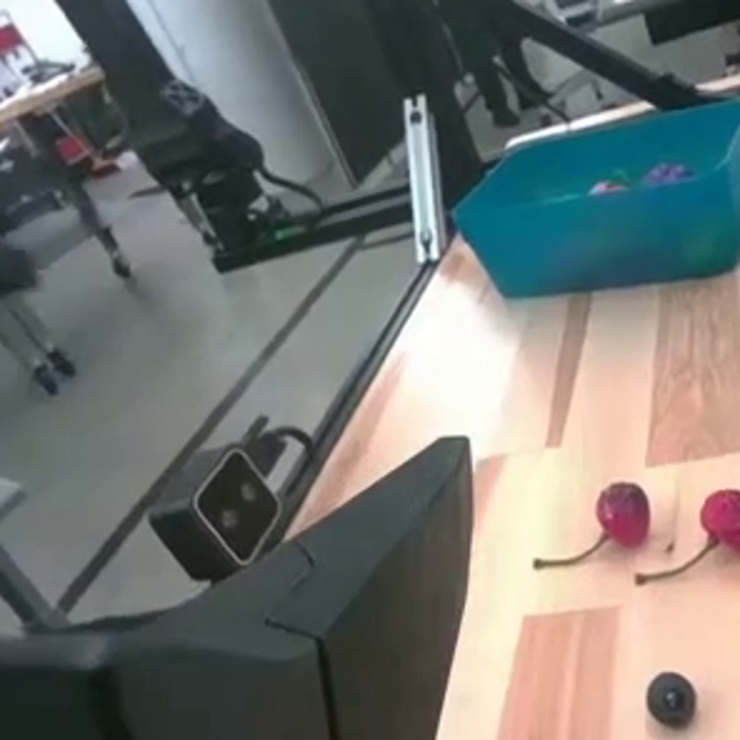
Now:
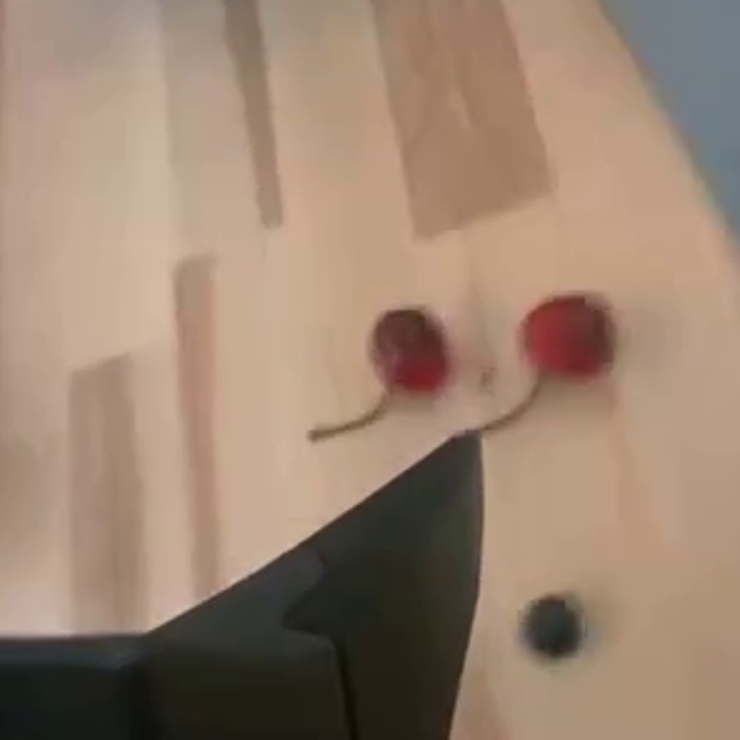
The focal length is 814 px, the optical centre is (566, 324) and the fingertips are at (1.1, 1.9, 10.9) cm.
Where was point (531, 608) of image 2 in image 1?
[653, 681]
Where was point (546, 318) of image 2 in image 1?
[717, 500]
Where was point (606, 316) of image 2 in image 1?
out of view
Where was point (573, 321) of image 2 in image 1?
[736, 506]
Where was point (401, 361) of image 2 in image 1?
[612, 517]
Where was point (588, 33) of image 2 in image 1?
out of view
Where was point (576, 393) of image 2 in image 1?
[732, 563]
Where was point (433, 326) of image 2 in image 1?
[641, 497]
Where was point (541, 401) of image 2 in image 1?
[705, 560]
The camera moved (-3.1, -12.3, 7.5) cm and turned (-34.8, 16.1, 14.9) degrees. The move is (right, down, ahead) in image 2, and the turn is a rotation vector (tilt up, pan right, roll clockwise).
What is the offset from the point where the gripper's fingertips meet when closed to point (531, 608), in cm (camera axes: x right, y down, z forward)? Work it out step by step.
Match in image 1: (653, 681)
Lens distortion: small
Corrected for the turn = (653, 681) rotated by (34.8, -16.1, -14.9) degrees = (440, 164)
Parallax in y = 164 - 608 = -444 px
Pixels from centre = 164 - 324 = -160 px
Depth = (focal length * move down - pixels from centre * move ahead) / parallax = (814 * (-12.3) - (-160) * 7.5) / (-444) = (-10012.2 - (-1200)) / (-444) = -8812.2 / (-444) = 19.8 cm
Right of the camera = (x - centre x) * depth / focal length = (531 - 566) * 19.8 / 814 = -0.9 cm
Down from the camera = (y - centre y) * depth / focal length = (608 - 324) * 19.8 / 814 = 6.9 cm
From the fingertips = (right, down, depth) - fingertips = (-0.9, 6.9, 19.8) - (1.1, 1.9, 10.9) = (-2.0, 5.0, 8.9) cm
Between the fingers? no
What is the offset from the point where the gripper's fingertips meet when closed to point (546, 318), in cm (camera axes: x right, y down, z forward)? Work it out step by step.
Match in image 1: (717, 500)
Lens distortion: small
Corrected for the turn = (717, 500) rotated by (34.8, -16.1, -14.9) degrees = (457, -28)
Parallax in y = -28 - 318 = -346 px
Pixels from centre = -28 - 324 = -352 px
Depth = (focal length * move down - pixels from centre * move ahead) / parallax = (814 * (-12.3) - (-352) * 7.5) / (-346) = (-10012.2 - (-2640)) / (-346) = -7372.2 / (-346) = 21.3 cm
Right of the camera = (x - centre x) * depth / focal length = (546 - 566) * 21.3 / 814 = -0.5 cm
Down from the camera = (y - centre y) * depth / focal length = (318 - 324) * 21.3 / 814 = -0.2 cm
From the fingertips = (right, down, depth) - fingertips = (-0.5, -0.2, 21.3) - (1.1, 1.9, 10.9) = (-1.6, -2.1, 10.4) cm
Between the fingers? no
